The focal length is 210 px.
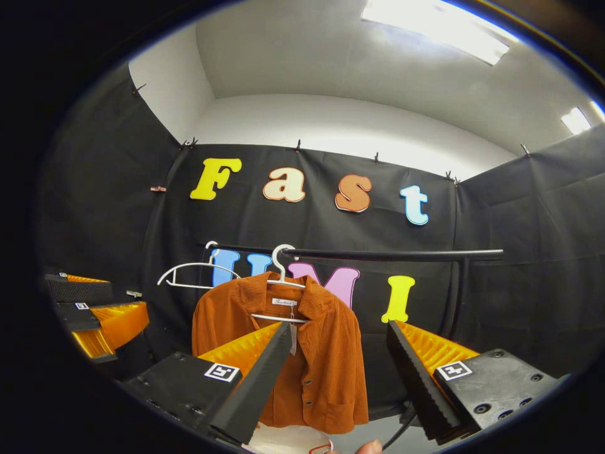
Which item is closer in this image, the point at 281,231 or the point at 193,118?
the point at 281,231

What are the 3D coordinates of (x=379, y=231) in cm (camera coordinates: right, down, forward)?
(44.1, 3.0, 109.3)

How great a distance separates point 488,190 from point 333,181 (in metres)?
1.14

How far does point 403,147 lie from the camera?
1.55m

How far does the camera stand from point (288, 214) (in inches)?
44.31

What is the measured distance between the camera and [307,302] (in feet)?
1.41

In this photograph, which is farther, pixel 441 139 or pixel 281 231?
pixel 441 139

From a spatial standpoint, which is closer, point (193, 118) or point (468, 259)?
point (468, 259)

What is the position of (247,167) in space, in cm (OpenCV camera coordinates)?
(-36.2, -43.0, 121.8)

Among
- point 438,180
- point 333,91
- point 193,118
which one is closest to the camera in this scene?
point 438,180

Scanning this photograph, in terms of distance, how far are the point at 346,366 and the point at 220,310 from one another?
34.7 centimetres

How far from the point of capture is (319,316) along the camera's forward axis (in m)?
0.43

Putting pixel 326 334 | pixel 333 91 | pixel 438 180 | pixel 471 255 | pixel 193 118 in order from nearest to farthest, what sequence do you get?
pixel 471 255, pixel 326 334, pixel 438 180, pixel 193 118, pixel 333 91

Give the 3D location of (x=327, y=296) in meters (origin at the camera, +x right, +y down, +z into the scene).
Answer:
(0.056, 0.189, 0.456)

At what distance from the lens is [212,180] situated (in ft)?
3.80

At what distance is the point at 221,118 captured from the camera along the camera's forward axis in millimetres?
1642

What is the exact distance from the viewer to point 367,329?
0.88 meters

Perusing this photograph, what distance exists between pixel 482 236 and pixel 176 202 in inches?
77.41

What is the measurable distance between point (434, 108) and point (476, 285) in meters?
2.47

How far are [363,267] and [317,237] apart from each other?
0.31 m

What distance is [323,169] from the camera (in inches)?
49.34

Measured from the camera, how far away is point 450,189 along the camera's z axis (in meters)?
1.25

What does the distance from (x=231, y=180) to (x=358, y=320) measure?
1168 mm
